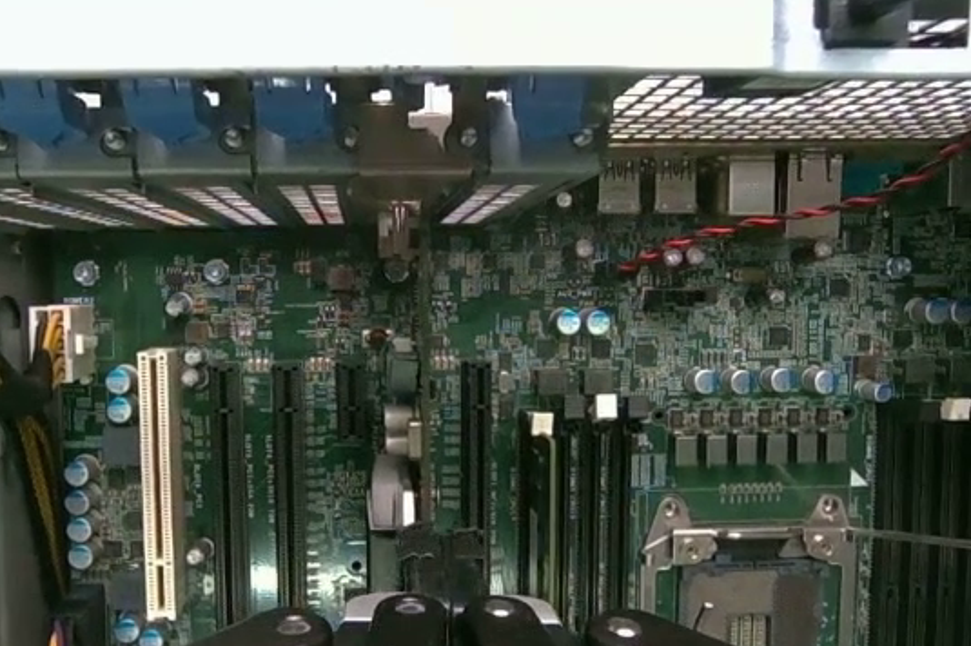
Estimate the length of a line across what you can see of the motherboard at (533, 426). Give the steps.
Actual size ~ 27.4 cm
Edges: (62, 413), (875, 436)
Size in pixels = sqrt((875 - 62)**2 + (436 - 413)**2) = 813 px
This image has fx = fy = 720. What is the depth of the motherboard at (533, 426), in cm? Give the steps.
Depth = focal length * actual size / size in pixels = 720 * 27.4 / 813 = 24.3 cm
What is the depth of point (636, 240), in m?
0.23
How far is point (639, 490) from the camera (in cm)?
24.1
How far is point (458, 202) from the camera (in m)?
0.17
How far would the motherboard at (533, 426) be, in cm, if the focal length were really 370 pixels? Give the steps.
Depth = focal length * actual size / size in pixels = 370 * 27.4 / 813 = 12.5 cm
